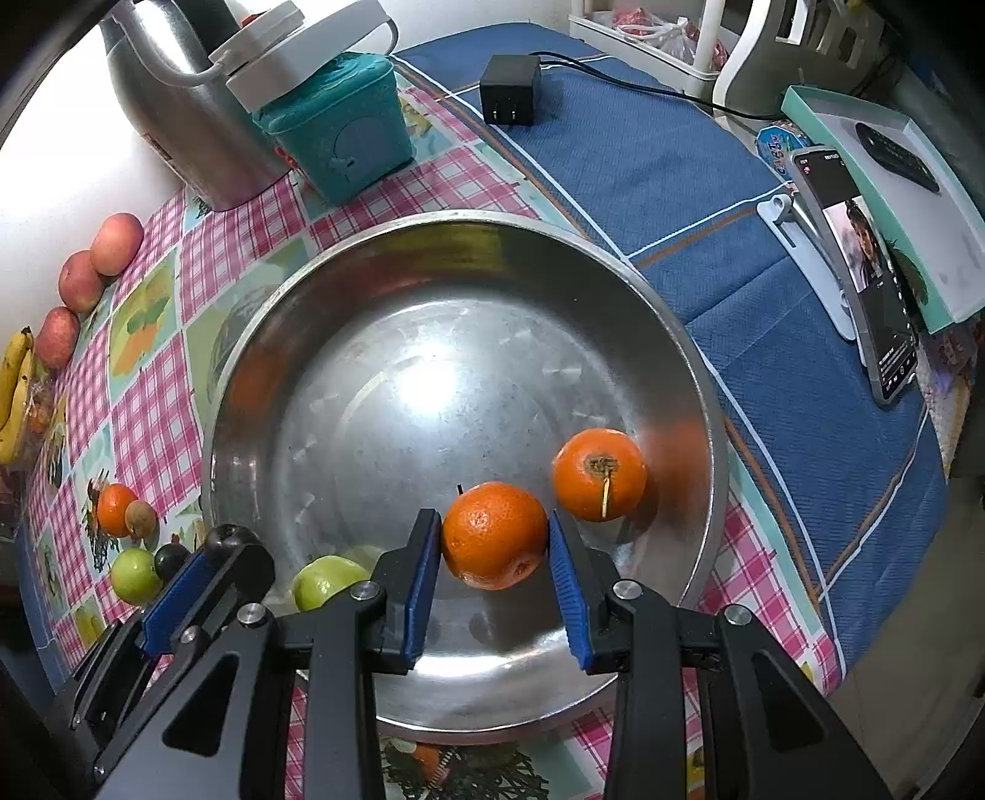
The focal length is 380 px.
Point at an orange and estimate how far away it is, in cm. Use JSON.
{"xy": [494, 532], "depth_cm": 10.7}
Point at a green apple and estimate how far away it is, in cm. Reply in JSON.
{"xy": [326, 576], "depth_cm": 13.4}
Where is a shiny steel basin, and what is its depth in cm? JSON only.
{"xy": [439, 351], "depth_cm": 17.9}
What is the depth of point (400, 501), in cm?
16.8
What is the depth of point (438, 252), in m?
0.168
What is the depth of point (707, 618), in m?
0.070
